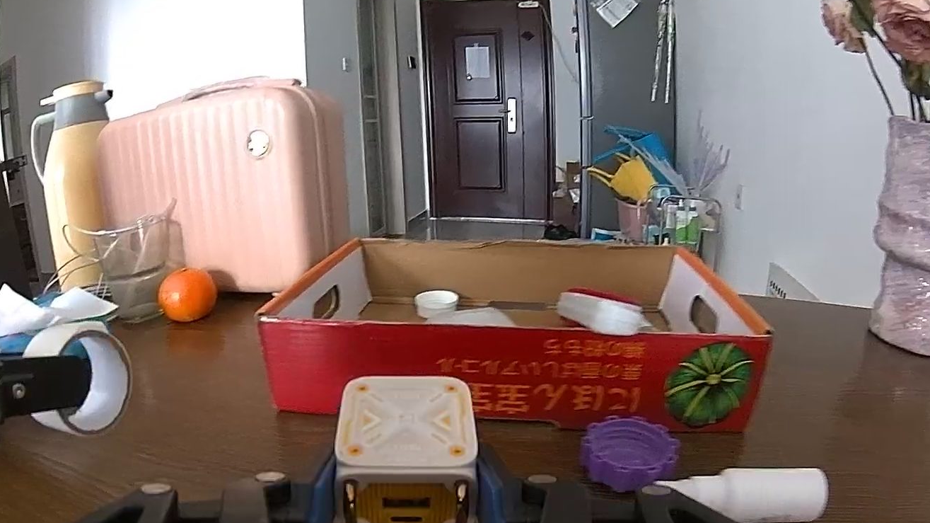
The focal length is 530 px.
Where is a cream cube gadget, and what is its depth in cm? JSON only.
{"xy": [406, 447], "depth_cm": 12.9}
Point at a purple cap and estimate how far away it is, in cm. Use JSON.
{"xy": [626, 454], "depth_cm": 25.5}
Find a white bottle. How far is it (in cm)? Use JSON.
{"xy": [748, 495], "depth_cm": 20.8}
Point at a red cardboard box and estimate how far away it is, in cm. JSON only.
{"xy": [701, 368], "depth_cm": 27.8}
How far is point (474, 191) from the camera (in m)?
4.701
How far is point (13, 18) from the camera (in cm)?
290.5
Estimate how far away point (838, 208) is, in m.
0.845
